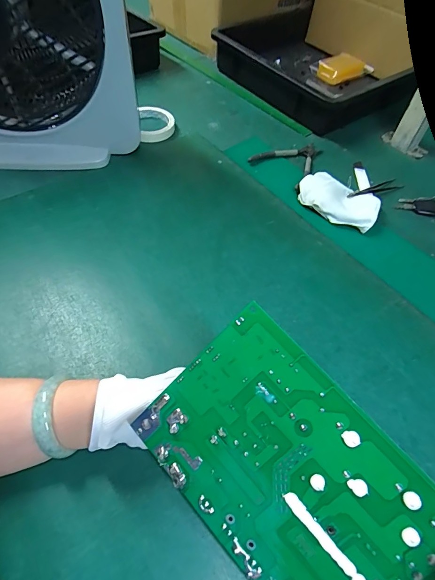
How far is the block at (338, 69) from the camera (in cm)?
81.5
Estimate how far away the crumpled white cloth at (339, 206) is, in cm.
54.6
